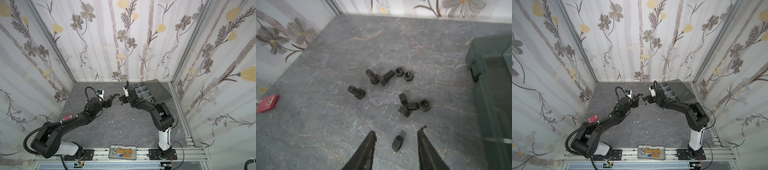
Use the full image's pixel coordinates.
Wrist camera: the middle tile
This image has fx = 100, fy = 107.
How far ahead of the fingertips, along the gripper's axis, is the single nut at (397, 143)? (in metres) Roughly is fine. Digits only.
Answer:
0.04
